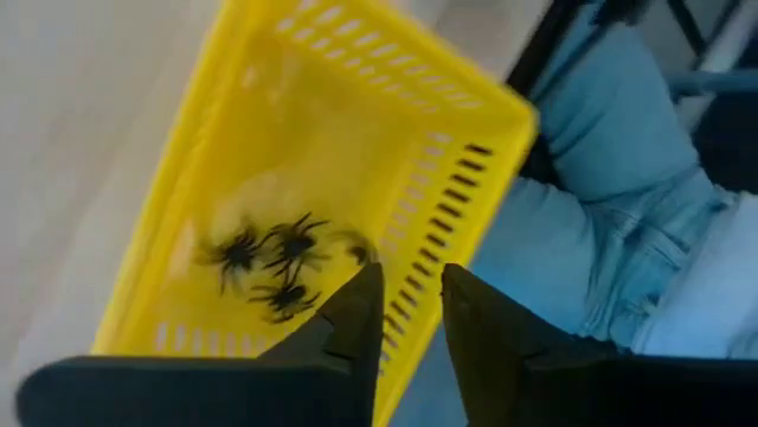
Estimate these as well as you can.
I need to know whether the small black spiky spider trinket at pixel (232, 254) is less than 5 cm from the hand's fingertips.
A) Yes
B) No
Answer:
B) No
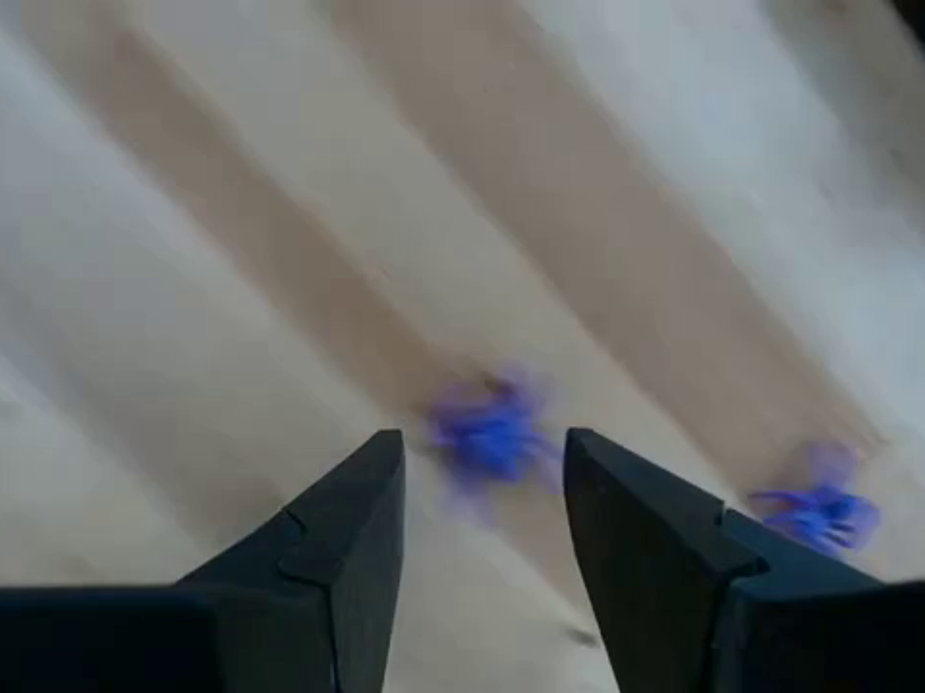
I need to know whether the purple spider at pixel (493, 446) is less than 1 cm from the hand's fingertips.
A) No
B) Yes
Answer:
A) No
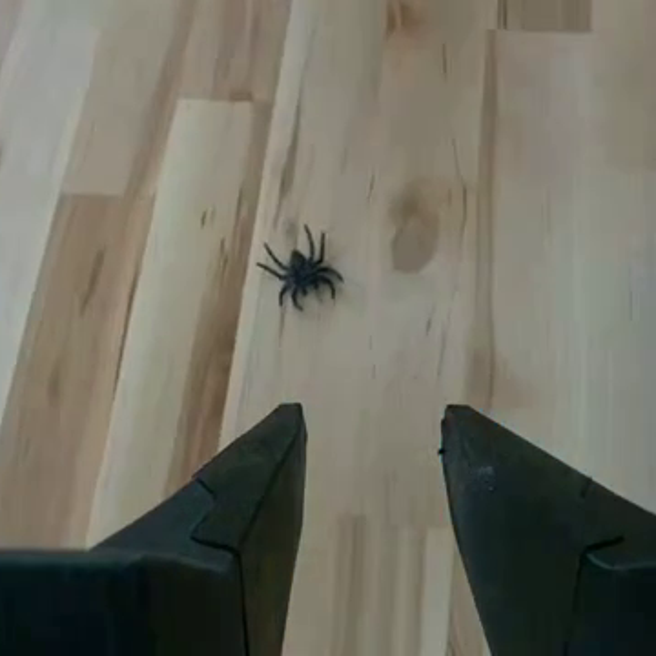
I need to know whether the black spider-like trinket at pixel (305, 274) is less than 20 cm from the hand's fingertips.
A) No
B) Yes
Answer:
B) Yes
